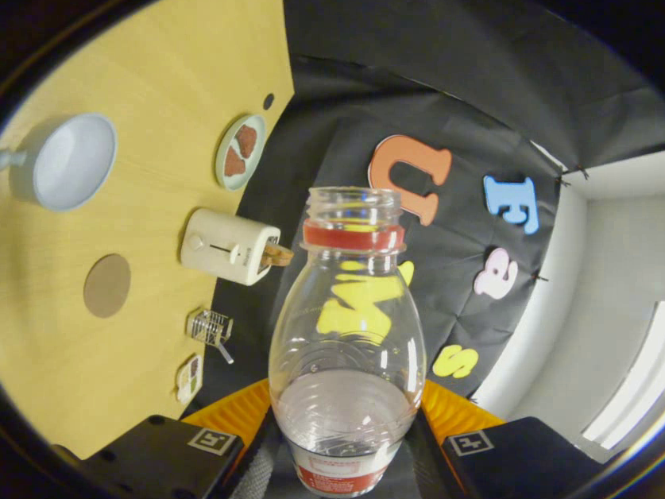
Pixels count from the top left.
Distance of the white toaster at 230,246 from camera < 0.19 m? (Y/N) N
Is it the case that the plate at 241,151 lies farther from the camera than pixel 288,139? (Y/N) N
Of pixel 458,254 and the small card at 189,378, which lies nearer to the camera? Use a full sentence. When pixel 458,254 and the small card at 189,378 are compared by distance to the camera, the closer is the small card at 189,378.
distance from camera to pixel 525,187? Tell me briefly. The depth of pixel 525,187 is 0.988 m.
Can you measure the white toaster at 230,246 to the small card at 189,378? Use a full sentence. The white toaster at 230,246 and the small card at 189,378 sit about 0.486 m from each other.
Let me know whether pixel 187,270 is farther from the camera than 0.38 m. (Y/N) Y
Say the depth of pixel 175,375. Tell me briefly. Along the camera's viewing axis, pixel 175,375 is 0.518 m out.
Give the depth of pixel 243,254 relative to the camera. Use a full sentence. In this image, the depth of pixel 243,254 is roughly 0.470 m.
